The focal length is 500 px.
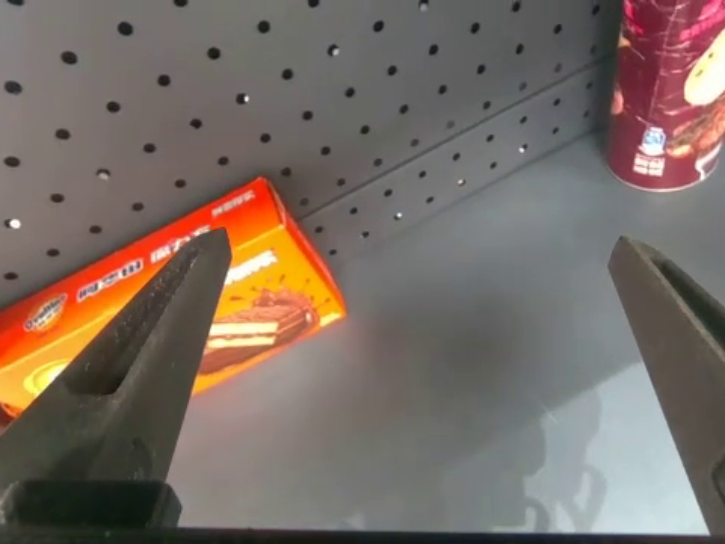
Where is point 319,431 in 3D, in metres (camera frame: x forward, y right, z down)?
(0.286, -0.024, 0.091)

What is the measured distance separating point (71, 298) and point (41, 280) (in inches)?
0.95

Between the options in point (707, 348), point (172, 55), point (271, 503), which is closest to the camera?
point (707, 348)

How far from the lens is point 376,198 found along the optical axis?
32.1 cm

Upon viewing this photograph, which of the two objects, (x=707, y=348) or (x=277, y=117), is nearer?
(x=707, y=348)

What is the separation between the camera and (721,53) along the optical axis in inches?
9.20

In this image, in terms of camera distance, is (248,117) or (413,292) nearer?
(248,117)

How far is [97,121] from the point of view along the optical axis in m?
0.225

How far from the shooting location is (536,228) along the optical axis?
1.067 feet

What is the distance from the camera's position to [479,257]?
1.062 feet

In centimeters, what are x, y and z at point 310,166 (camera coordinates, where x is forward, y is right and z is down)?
(28.6, -2.9, -5.9)

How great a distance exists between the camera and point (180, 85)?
0.747 feet

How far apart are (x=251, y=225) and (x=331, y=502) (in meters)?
0.150

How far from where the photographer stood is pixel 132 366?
0.085m

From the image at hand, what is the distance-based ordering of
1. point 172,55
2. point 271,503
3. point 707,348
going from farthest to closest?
point 271,503 → point 172,55 → point 707,348

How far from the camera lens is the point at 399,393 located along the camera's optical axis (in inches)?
11.28

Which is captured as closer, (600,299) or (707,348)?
(707,348)

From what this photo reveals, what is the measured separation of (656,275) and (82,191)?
24.4cm

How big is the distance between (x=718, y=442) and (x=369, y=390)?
0.221m

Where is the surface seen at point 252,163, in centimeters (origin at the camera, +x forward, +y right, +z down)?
(27.1, -5.8, -5.8)

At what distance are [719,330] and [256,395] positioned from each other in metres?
0.266

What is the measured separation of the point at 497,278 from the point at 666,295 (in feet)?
0.711

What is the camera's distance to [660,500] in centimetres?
22.2
